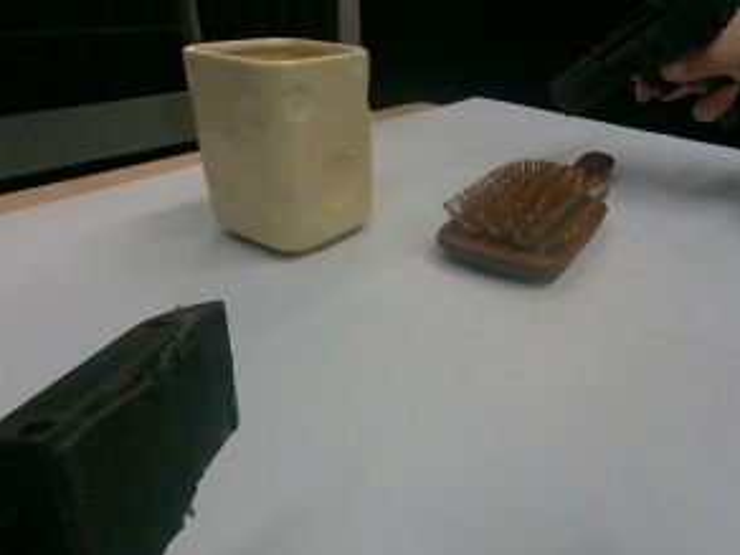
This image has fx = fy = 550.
<question>Where the wooden hairbrush @ (525,214) currently is, that's where the cup @ (277,87) should go; what's the move in the camera's left/right, up/down and forward/back directions?
(A) left 13.2 cm, up 5.6 cm, forward 5.1 cm
(B) left 13.2 cm, down 5.6 cm, forward 5.1 cm
(C) right 13.2 cm, down 5.6 cm, forward 5.1 cm
(D) right 13.2 cm, up 5.6 cm, forward 5.1 cm</question>
<answer>(C) right 13.2 cm, down 5.6 cm, forward 5.1 cm</answer>
<question>In this gripper camera view, is the cup too wide to fit between fingers that open to 5 cm?
(A) Yes
(B) No</question>
<answer>(A) Yes</answer>
